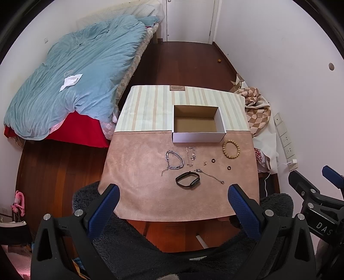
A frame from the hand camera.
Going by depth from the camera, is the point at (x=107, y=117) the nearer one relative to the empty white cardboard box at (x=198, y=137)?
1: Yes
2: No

2

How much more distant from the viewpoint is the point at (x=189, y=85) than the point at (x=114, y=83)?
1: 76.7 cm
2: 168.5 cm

1

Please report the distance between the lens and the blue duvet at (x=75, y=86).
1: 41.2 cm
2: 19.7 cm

1

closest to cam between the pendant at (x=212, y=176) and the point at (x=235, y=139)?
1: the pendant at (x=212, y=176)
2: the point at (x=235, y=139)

1

